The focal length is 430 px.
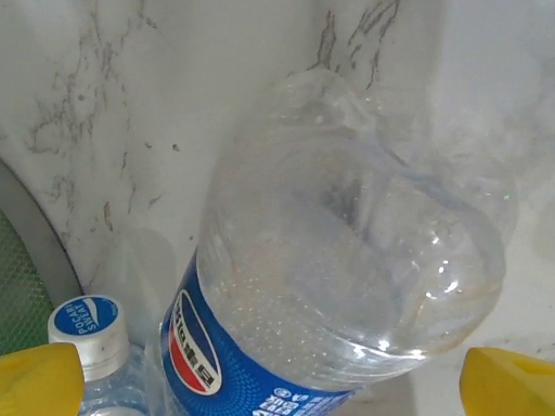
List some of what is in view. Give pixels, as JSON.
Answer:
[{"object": "clear Pepsi bottle", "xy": [335, 276]}]

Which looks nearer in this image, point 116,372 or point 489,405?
point 489,405

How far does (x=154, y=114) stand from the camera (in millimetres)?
163

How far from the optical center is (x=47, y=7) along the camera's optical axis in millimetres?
174

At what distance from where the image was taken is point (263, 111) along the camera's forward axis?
138mm

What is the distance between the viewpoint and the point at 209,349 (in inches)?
3.74

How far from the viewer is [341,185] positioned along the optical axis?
0.120 m

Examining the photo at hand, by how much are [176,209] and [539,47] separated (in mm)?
132

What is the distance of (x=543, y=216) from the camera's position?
0.351 ft

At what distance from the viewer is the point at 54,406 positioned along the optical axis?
8.3cm

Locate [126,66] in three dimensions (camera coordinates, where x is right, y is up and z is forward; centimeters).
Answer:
(-5.8, 5.4, 16.2)

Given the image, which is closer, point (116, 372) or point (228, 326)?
point (228, 326)

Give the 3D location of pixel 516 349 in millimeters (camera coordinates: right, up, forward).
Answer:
(68, -40, 121)

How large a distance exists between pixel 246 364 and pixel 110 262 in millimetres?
143

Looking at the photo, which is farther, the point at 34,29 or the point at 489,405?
the point at 34,29

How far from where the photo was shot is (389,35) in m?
0.112

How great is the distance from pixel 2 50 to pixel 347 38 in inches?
6.83

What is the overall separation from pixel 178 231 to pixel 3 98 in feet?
0.401
